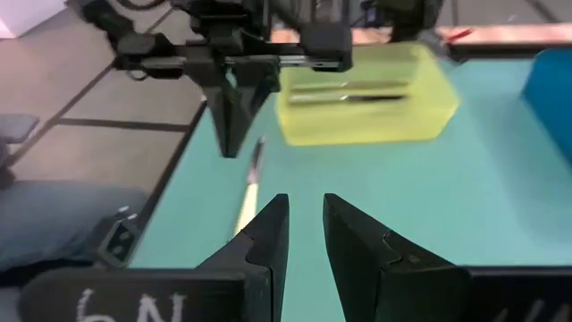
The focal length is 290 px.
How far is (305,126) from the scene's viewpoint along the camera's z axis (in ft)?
1.39

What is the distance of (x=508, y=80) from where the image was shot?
50.8 cm

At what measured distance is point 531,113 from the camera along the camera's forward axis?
44.8 centimetres

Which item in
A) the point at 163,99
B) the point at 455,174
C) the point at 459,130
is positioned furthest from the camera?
the point at 163,99

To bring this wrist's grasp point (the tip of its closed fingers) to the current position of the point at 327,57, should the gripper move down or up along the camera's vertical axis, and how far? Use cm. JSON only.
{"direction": "up", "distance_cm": 9.7}

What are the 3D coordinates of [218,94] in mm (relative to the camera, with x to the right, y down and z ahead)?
(-46, -48, 209)

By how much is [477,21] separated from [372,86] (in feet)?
8.52

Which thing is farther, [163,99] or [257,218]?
[163,99]

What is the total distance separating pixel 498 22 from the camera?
236.8cm

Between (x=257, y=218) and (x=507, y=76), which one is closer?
(x=257, y=218)

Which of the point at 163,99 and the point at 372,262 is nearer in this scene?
the point at 372,262

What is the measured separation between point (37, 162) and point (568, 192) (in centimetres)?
228.4

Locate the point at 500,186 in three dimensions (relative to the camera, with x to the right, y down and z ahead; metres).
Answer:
(0.276, 0.031, 0.364)

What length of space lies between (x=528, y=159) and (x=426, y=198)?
0.16 metres

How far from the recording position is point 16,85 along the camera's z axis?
2406 millimetres

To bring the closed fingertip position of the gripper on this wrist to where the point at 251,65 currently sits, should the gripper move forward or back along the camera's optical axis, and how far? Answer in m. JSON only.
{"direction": "forward", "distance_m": 0.102}

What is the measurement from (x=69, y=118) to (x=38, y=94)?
0.56m

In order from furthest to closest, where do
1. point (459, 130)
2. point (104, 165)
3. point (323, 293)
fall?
point (104, 165) > point (459, 130) > point (323, 293)

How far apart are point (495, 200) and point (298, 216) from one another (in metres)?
0.24

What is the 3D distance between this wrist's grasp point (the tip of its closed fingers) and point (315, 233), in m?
0.25

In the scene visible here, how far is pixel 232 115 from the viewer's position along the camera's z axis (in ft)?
0.69

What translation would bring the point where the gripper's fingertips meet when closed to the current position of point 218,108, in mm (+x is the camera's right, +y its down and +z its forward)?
(-57, -57, 100)

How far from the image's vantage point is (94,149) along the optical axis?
1.75 metres

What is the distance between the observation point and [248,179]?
40.8cm

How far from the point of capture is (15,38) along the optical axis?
3.12m

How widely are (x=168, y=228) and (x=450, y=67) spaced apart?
56.7 cm

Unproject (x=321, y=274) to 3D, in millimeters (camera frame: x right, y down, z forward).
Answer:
(41, 121, 311)
